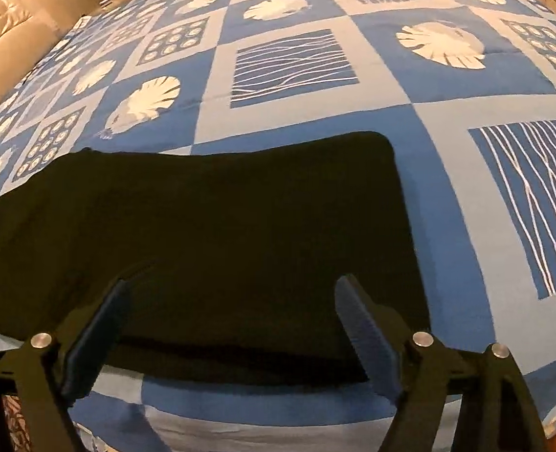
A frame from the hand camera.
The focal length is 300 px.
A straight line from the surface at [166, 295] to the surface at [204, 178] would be 0.097 m long.
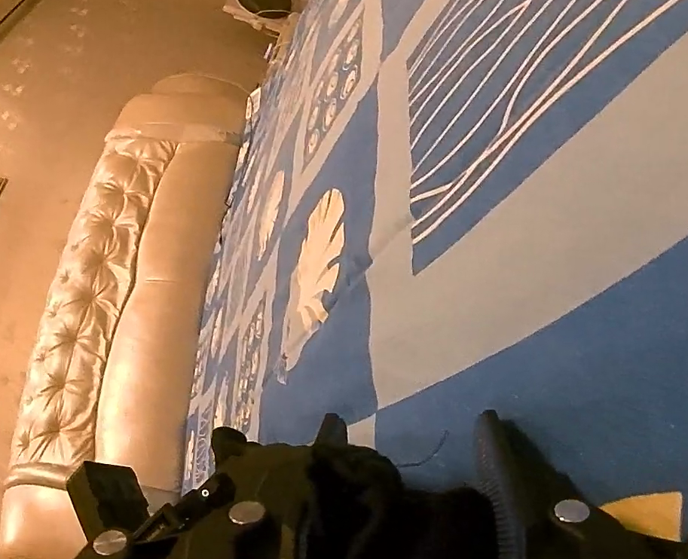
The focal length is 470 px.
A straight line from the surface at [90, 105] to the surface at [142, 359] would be 1.412 m long.
